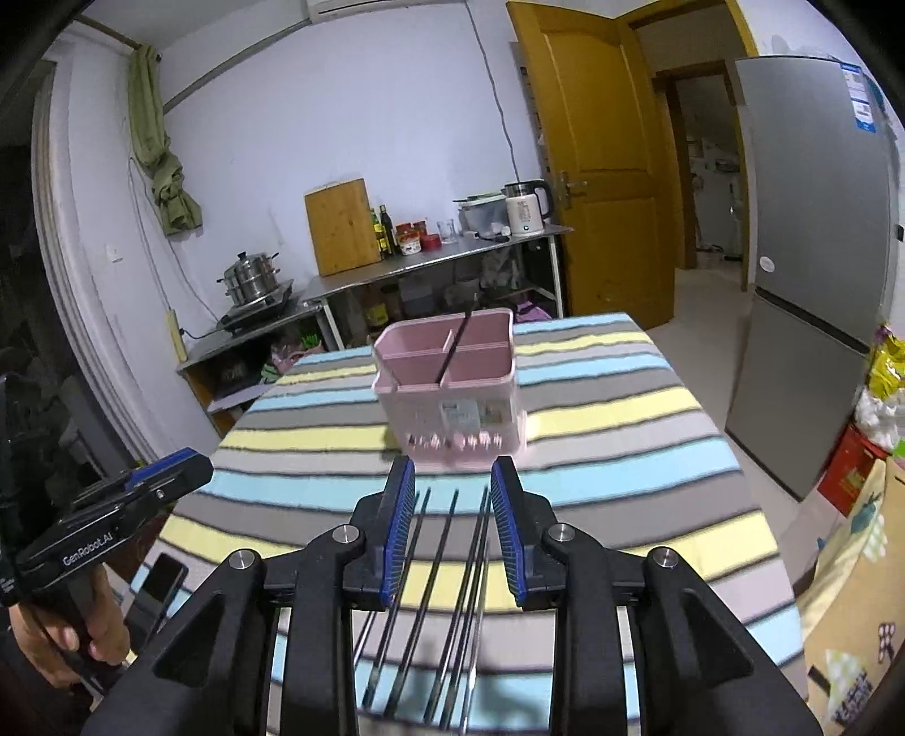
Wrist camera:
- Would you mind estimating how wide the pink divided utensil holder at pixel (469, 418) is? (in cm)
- Roughly 14.2 cm
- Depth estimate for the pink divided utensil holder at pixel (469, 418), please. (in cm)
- Roughly 34.8 cm
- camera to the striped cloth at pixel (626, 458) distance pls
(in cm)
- Roughly 32.3 cm
